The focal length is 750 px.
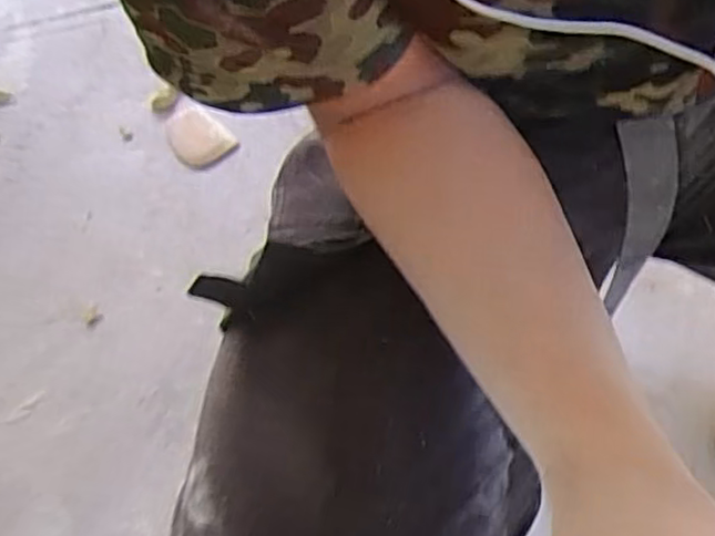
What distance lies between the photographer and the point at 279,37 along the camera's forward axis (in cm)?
32.2

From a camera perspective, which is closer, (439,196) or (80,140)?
(439,196)

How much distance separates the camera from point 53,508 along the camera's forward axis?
70.2 cm

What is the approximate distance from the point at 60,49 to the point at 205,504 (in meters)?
0.919

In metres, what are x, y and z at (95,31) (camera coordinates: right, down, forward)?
(-0.386, -0.351, 1.132)

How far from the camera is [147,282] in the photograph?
0.840 m

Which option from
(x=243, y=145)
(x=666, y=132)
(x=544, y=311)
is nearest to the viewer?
(x=544, y=311)

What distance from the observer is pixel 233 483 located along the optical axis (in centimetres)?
37.5

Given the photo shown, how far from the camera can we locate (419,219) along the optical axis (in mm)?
345

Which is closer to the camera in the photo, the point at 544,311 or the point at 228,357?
the point at 544,311

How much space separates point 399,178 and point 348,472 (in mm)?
141

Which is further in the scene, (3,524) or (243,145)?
(243,145)

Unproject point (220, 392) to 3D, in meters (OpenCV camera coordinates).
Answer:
(-0.073, 0.066, 0.410)

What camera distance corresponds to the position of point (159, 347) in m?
0.797

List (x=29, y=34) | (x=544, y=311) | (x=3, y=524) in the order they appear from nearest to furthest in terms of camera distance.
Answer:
(x=544, y=311)
(x=3, y=524)
(x=29, y=34)

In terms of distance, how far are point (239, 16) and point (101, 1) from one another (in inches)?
39.37

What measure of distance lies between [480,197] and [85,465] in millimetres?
543

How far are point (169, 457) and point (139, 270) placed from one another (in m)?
0.219

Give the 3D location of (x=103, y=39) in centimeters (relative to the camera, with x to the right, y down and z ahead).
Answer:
(-37.0, -33.5, 111.6)

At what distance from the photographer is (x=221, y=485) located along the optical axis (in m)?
0.379

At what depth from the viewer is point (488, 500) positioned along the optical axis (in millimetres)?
376

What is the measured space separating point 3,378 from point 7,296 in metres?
0.152

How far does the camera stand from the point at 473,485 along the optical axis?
0.374m
